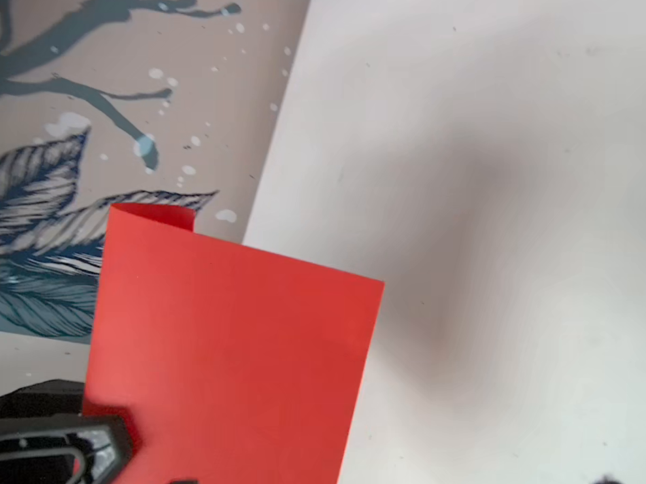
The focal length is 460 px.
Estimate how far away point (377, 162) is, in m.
0.36
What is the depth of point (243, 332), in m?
0.15
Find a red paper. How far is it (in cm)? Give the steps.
Position in the image: (231, 333)
Endpoints: (85, 408), (339, 469)
Apparent size = √((339 - 85)² + (469 - 408)²) = 261 px
Real size ≈ 9.1 cm
Depth = focal length × real size / apparent size = 460 × 9.1 / 261 = 16.0 cm
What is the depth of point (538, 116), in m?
0.24
